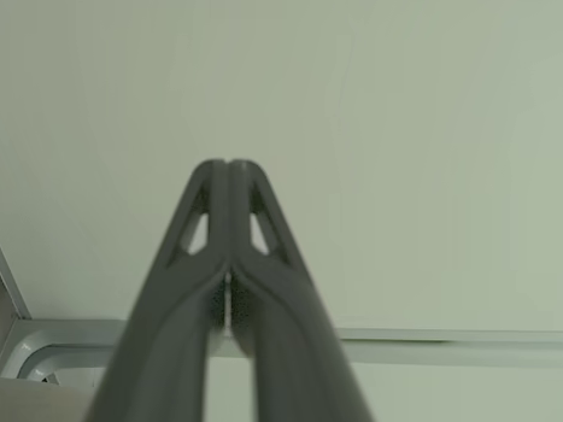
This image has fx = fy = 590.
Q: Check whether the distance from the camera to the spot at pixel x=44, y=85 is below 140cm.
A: yep
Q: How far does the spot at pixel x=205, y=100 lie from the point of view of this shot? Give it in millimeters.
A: 648mm or so.
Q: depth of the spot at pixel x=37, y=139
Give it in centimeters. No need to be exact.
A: It's about 68cm away.
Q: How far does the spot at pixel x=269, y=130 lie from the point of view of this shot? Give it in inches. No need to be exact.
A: It's 27in away.
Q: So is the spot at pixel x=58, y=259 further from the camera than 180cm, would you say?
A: nope
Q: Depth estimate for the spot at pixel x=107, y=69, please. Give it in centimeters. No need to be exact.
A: Looks like 62cm.
